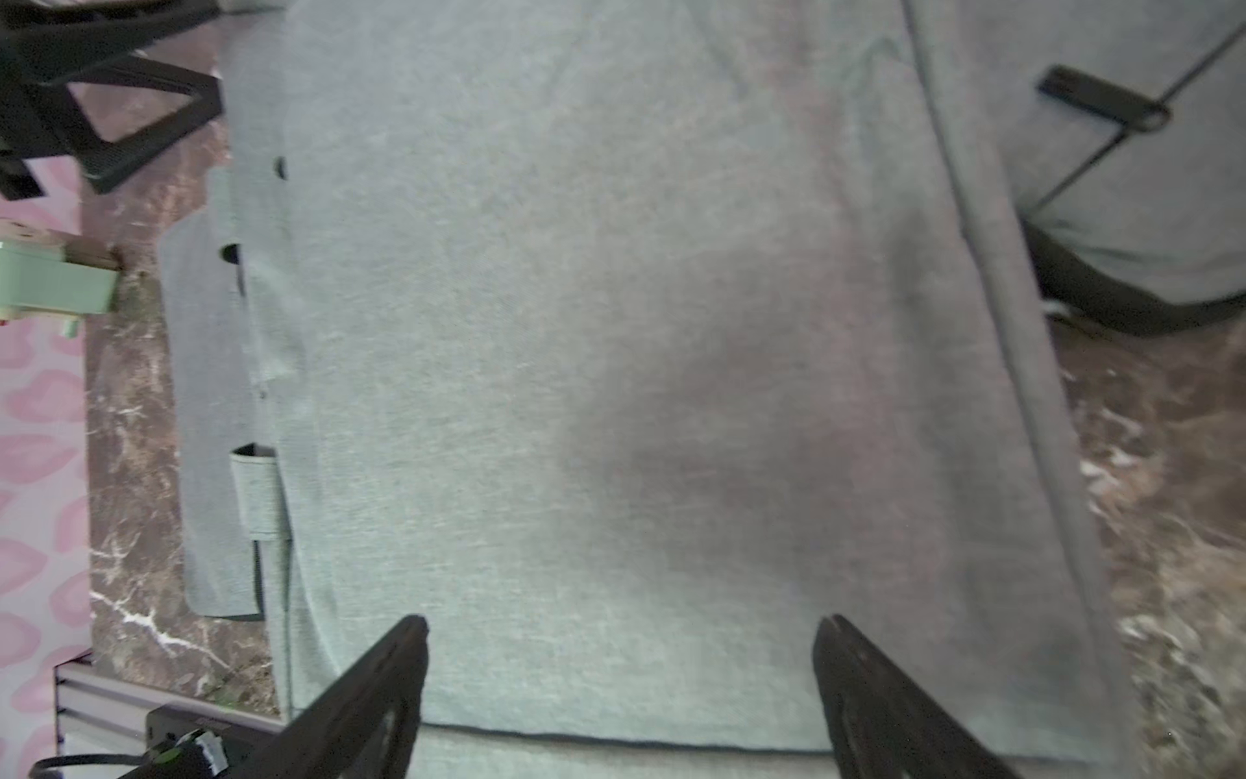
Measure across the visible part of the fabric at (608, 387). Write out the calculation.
True span ≈ 28.4 cm
Opposite edges: (265, 387), (1058, 387)
Apparent span = 1058 - 265 = 793 px
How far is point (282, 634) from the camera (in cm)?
20.3
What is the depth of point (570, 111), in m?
0.15
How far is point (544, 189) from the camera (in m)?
0.15
